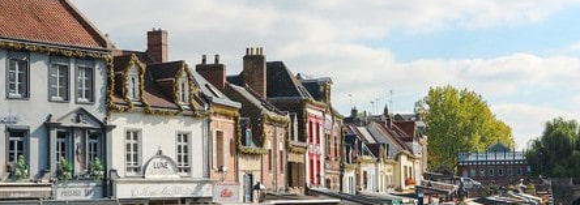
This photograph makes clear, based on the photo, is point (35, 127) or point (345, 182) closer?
point (35, 127)

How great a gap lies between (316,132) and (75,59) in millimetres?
24751

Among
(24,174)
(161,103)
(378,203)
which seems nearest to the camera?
(24,174)

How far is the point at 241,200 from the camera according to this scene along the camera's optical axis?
47.4 metres

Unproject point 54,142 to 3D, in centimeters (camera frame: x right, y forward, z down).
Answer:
(-750, 3626, 129)

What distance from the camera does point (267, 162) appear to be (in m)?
51.6

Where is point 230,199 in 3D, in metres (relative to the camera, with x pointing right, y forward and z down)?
(-2.38, 45.85, 3.88)

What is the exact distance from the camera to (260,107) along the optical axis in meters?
51.0

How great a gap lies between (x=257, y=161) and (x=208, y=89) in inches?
186

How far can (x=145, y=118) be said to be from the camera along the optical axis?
4039cm

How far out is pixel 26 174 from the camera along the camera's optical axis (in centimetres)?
3492

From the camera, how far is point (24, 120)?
116 feet

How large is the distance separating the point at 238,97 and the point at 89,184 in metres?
15.3

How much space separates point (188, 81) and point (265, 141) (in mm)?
8554

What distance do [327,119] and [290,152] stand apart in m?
8.02

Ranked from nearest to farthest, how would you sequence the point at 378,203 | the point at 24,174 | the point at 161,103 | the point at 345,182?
the point at 24,174 → the point at 161,103 → the point at 378,203 → the point at 345,182

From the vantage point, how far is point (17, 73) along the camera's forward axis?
116ft

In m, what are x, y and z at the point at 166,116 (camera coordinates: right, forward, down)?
(-4.47, 41.41, 0.52)

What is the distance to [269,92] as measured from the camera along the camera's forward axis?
59.3m

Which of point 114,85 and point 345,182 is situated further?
point 345,182

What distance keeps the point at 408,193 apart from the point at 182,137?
33827 mm

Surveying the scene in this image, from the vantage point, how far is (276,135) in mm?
53078

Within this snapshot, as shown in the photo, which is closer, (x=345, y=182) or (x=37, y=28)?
(x=37, y=28)
